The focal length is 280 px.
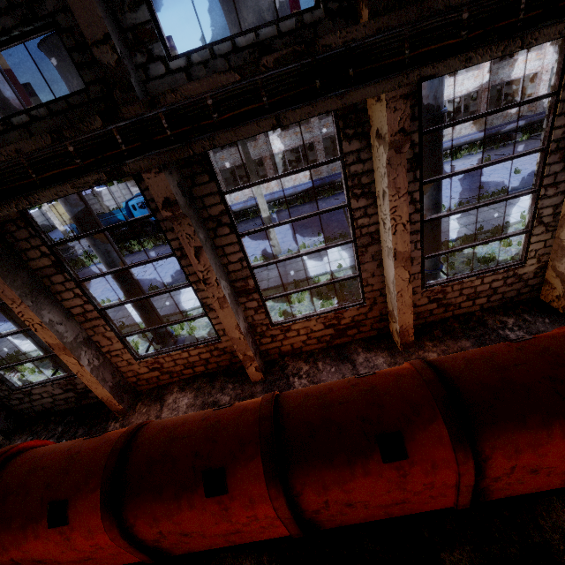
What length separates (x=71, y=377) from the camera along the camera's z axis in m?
9.24

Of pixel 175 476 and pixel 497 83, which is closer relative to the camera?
pixel 175 476

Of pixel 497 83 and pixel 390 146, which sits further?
pixel 497 83

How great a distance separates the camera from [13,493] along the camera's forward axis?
5371mm

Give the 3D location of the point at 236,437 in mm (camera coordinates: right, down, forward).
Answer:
(-828, 2768, 5047)

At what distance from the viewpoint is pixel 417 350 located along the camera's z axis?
8078 mm

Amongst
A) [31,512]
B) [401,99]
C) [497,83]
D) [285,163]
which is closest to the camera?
[401,99]

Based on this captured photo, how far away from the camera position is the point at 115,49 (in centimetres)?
466

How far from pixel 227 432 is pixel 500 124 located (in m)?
29.7

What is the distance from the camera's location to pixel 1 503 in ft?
17.5

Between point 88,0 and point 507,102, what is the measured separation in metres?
39.0

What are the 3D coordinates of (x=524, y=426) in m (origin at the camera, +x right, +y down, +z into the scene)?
(3.68, 2.19, 4.29)

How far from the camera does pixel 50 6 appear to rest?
186 inches

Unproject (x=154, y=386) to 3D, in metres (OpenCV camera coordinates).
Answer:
(-4.35, 3.53, 9.62)

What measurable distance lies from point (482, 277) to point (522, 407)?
4644mm

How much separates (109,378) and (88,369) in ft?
2.67

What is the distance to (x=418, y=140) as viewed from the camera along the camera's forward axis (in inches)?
241

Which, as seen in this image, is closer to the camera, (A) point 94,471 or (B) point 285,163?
(A) point 94,471

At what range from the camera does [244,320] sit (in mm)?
8094

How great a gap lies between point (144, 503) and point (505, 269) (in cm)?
1007

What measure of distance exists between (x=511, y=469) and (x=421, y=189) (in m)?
5.60

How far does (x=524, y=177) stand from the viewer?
53.9 ft

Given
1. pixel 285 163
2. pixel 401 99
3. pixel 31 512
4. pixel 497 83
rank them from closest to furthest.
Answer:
pixel 401 99 → pixel 31 512 → pixel 497 83 → pixel 285 163
